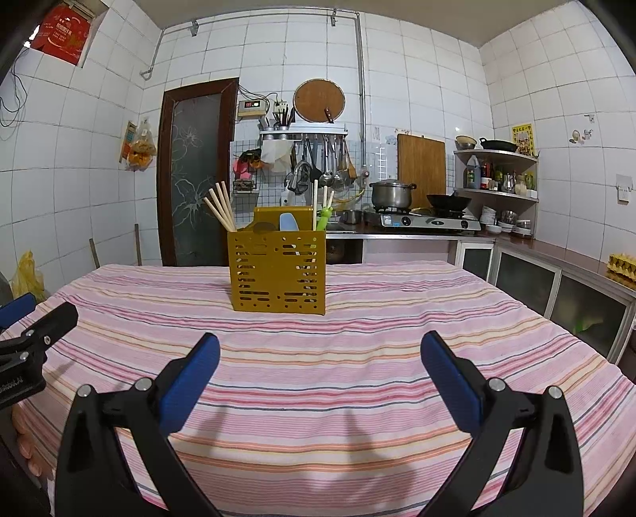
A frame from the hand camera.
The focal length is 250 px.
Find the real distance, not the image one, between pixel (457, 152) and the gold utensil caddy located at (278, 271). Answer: 1.971 m
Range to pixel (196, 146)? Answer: 1.515 m
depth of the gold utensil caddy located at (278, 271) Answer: 0.367 m
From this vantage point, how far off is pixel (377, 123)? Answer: 1.572 m
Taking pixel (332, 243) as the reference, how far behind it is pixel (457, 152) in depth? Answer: 0.371 m
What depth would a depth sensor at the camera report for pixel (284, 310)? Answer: 0.381 m
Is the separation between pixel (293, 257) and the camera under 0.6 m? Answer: yep
